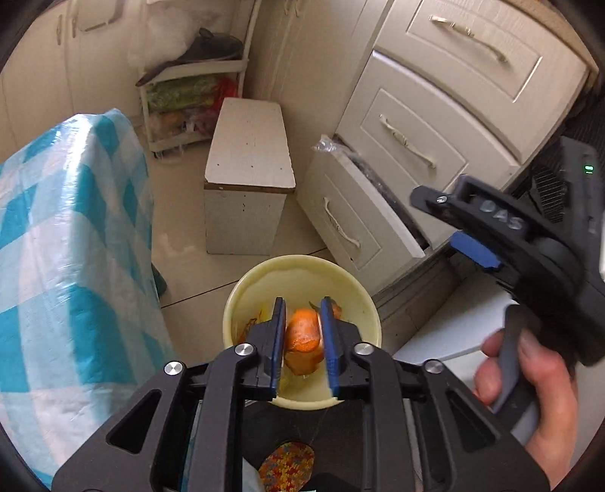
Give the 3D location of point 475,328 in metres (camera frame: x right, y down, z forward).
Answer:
(0.302, 0.143, 0.302)

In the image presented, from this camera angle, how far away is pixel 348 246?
51.1 cm

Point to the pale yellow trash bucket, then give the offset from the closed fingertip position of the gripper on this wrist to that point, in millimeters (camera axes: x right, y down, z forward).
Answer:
[242, 298], offset (-83, 40, 187)

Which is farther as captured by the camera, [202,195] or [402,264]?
[202,195]

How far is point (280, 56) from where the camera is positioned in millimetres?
534

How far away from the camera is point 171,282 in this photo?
1.678 ft

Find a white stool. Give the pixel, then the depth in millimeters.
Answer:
(249, 170), 410 millimeters

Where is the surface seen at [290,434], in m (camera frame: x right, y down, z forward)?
(-0.024, 0.423, 0.397)

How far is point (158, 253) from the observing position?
53.8 cm

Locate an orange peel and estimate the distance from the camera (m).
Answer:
[302,338], 0.098 m

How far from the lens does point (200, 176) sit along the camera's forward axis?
71.1cm

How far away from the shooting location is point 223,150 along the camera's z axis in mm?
420

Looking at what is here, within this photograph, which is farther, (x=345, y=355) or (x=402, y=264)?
(x=402, y=264)

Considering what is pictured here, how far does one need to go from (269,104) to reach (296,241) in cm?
41.3

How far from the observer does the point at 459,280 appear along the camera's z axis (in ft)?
2.640

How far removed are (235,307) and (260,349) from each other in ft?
0.771

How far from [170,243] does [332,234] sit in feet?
1.402

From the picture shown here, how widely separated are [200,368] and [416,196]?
167 millimetres

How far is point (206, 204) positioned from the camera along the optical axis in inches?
17.20

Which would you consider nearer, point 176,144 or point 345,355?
point 345,355
